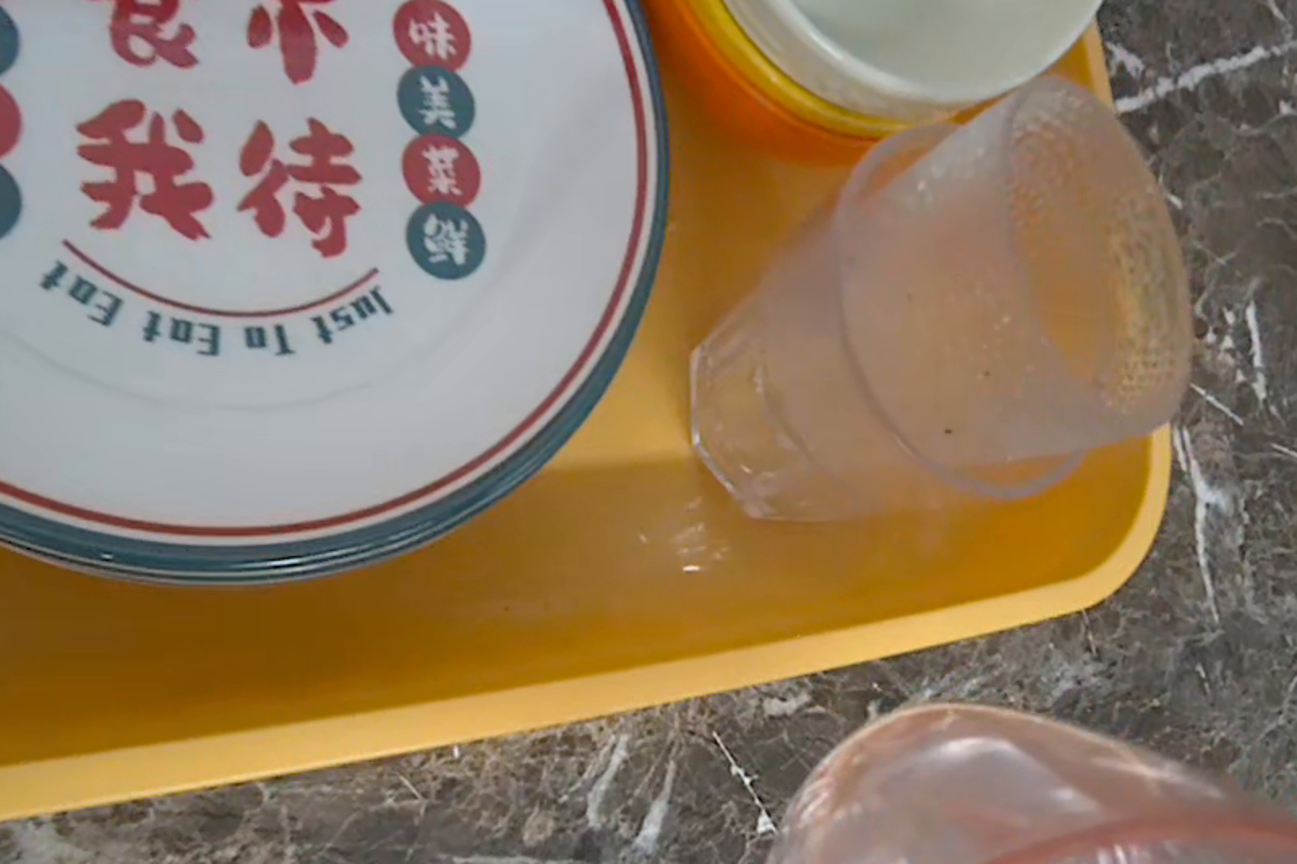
estimated width of the cup at column 955, row 339 (inches): 3.0
longest side of the cup at column 955, row 339 (inches): 5.1
line length the top plate at column 112, row 41 to the cup at column 955, row 339 (inches): 7.4
